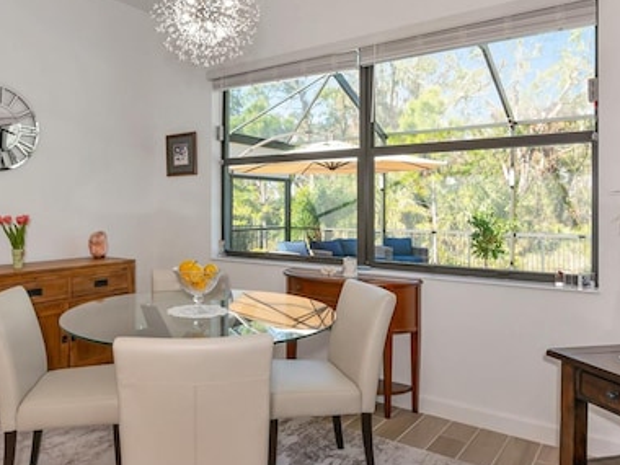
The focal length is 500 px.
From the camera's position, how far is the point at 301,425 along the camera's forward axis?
9.37ft

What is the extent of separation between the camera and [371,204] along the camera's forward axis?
3521mm

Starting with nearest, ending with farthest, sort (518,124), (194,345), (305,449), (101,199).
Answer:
(194,345) → (305,449) → (518,124) → (101,199)

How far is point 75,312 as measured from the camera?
2.21m

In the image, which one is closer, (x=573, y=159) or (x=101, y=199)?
(x=573, y=159)

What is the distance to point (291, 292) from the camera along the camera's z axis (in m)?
3.35

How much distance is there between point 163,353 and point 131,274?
2.49 metres

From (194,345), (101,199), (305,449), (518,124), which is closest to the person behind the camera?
(194,345)

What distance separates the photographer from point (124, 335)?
1863 mm

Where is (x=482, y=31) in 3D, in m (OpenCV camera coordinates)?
(0.97, -1.15, 2.98)

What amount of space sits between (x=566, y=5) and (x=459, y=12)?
0.55 m

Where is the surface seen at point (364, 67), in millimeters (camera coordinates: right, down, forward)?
(362, -1140, 3504)

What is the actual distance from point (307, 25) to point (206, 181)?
147 cm

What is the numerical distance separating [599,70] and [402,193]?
1253 mm

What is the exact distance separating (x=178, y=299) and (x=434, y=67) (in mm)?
2174

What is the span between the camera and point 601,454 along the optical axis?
270 cm

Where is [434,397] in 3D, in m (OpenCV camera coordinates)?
(0.75, 1.01, 3.14)

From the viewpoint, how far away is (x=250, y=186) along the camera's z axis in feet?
13.6

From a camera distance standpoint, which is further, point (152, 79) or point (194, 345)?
point (152, 79)

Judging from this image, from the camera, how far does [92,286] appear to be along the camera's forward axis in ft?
11.1

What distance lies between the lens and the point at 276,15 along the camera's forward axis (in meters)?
3.76

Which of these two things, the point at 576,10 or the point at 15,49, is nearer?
the point at 576,10

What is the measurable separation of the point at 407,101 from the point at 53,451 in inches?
116
